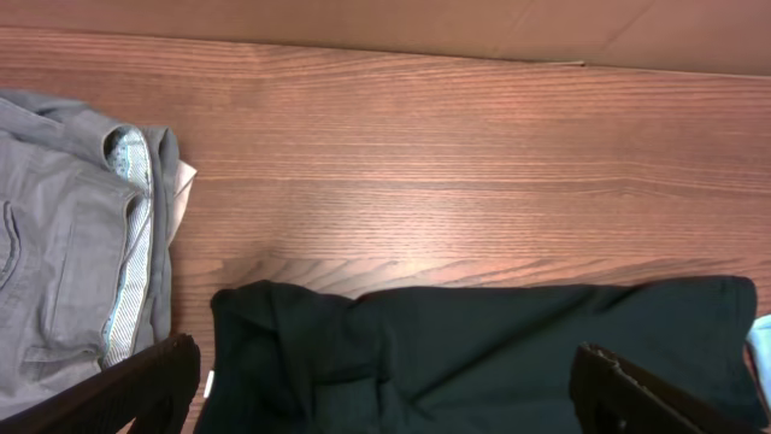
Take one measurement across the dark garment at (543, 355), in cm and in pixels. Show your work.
Physical size: about 60.9 cm
Opposite edges: (216, 359), (741, 353)
Apparent size = sqrt((741 - 216)^2 + (359 - 353)^2) = 525 px
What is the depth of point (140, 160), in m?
0.33
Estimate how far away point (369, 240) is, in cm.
43.8
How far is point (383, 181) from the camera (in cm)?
45.1
